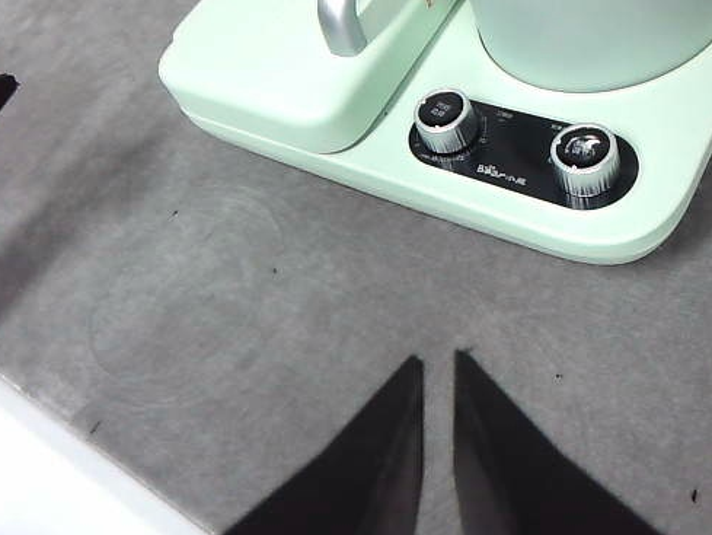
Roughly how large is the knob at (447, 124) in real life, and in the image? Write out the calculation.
Real span ~ 3.8 cm
Edge pixels: (430, 93), (462, 149)
Span in the image = sqrt((462 - 430)**2 + (149 - 93)**2) = 64 px
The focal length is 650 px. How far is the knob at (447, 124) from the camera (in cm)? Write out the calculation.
Distance from the camera = focal length * real span / span in the image = 650 * 3.8 / 64 = 38.6 cm
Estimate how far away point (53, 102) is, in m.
0.610
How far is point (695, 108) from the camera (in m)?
0.345
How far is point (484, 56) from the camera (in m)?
0.409
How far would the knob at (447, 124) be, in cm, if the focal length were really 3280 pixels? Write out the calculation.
Distance from the camera = focal length * real span / span in the image = 3280 * 3.8 / 64 = 194.8 cm
